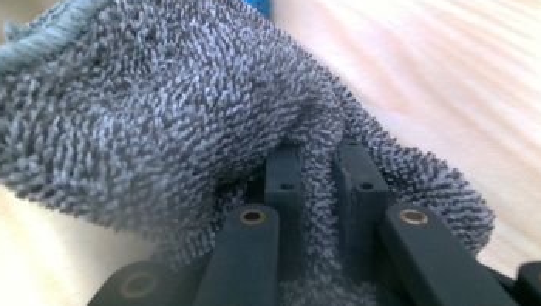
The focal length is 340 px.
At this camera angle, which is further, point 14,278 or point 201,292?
point 14,278

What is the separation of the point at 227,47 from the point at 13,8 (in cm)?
15.6

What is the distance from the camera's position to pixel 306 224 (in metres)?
0.084

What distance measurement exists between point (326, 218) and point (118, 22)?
0.072 meters

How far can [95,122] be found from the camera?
0.077 m

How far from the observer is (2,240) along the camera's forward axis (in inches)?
4.98

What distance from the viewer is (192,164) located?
8.2 centimetres

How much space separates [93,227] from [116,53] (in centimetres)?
7.1

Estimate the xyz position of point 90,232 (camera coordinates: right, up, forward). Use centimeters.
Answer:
(-6.5, -2.9, 12.4)

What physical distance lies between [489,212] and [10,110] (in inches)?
4.53

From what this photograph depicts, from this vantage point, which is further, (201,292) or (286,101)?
(286,101)

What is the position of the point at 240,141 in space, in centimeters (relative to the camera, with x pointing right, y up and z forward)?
(-0.8, 0.3, 8.7)

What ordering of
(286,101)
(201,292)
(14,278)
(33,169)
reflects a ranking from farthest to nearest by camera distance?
(14,278), (286,101), (33,169), (201,292)

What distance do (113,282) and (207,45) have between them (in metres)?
0.061

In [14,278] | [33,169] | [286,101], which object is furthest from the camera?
[14,278]

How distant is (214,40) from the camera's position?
3.61 inches

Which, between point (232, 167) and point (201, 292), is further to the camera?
point (232, 167)

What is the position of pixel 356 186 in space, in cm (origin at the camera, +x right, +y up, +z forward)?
(1.9, -0.7, 7.5)

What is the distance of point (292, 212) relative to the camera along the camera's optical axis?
0.074 metres

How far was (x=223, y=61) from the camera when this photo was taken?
0.293 ft

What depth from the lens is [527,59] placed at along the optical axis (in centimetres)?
13.3

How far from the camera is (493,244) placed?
10.7cm

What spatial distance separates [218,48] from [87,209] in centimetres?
5.1
